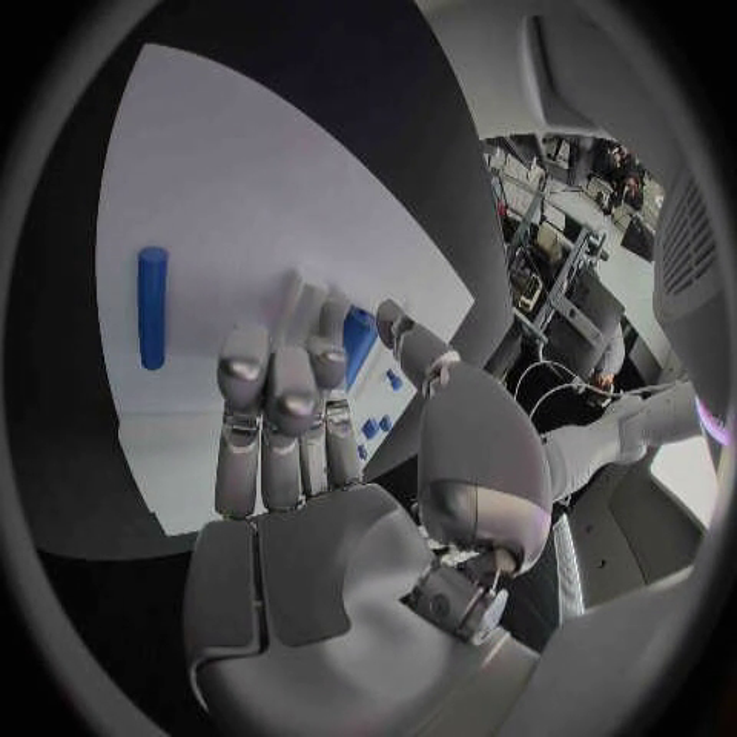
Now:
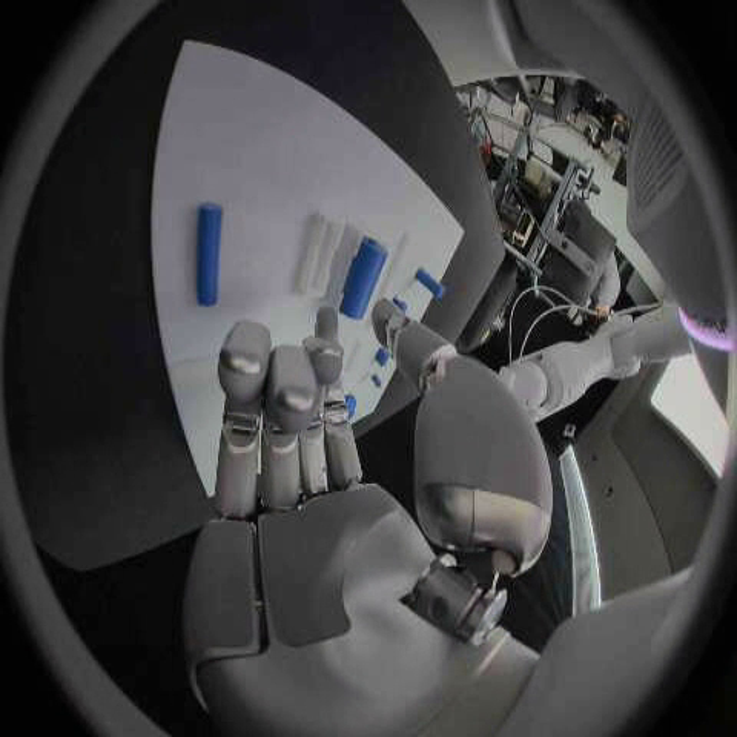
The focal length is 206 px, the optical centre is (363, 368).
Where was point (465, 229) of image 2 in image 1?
[476, 297]
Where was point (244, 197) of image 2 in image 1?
[197, 243]
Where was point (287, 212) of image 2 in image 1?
[253, 266]
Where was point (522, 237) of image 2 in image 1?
[529, 301]
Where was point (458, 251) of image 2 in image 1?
[466, 320]
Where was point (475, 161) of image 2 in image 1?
[492, 223]
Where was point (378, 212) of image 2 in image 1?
[373, 274]
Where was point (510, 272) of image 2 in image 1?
[516, 338]
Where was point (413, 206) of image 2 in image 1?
[418, 269]
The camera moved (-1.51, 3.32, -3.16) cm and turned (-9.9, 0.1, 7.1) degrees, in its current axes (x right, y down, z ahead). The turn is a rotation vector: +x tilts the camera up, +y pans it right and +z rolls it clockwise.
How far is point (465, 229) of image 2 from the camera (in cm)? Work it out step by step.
In image 1: (476, 297)
Lens distortion: too large to triangulate
Estimated depth ≈ 30.4 cm
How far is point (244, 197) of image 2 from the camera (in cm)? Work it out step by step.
In image 1: (197, 243)
Lens distortion: too large to triangulate
Estimated depth ≈ 9.7 cm
